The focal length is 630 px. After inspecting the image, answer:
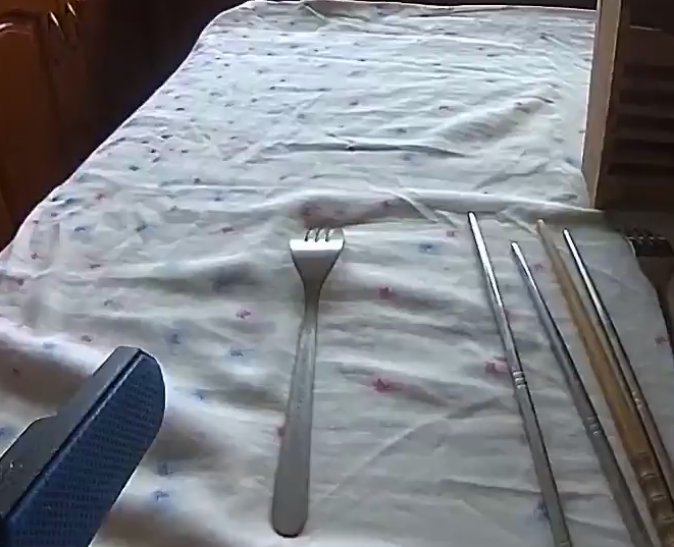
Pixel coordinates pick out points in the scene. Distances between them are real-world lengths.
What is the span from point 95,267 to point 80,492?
268 millimetres

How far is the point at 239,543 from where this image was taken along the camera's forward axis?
0.207 metres

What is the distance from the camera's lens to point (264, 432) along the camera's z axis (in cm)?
24.7

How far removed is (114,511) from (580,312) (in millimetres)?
225

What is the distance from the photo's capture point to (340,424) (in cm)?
24.9

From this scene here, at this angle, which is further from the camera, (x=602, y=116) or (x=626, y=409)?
(x=602, y=116)

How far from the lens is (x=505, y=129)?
0.434 m

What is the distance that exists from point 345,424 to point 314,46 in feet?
1.442

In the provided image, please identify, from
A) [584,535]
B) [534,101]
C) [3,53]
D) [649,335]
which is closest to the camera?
[584,535]

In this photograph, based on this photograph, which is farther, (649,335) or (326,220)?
(326,220)

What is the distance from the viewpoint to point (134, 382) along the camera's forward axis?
0.338 feet

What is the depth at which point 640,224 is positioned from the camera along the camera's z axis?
0.338 metres

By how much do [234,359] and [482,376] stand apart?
10.9 centimetres

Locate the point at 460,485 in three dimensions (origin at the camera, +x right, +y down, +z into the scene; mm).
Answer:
(43, 80, 223)

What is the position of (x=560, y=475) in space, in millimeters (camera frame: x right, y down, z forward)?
(82, 80, 222)

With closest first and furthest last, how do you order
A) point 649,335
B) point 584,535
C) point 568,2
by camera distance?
point 584,535
point 649,335
point 568,2

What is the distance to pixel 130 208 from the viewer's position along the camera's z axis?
376mm

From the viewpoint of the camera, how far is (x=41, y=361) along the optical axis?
0.886ft

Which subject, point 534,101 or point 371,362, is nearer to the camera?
point 371,362

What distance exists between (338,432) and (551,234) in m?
0.173

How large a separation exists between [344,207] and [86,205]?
0.166m

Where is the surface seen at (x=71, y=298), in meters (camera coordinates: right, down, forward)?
(-0.139, 0.017, 0.311)

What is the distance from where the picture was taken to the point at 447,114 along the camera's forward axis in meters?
0.458
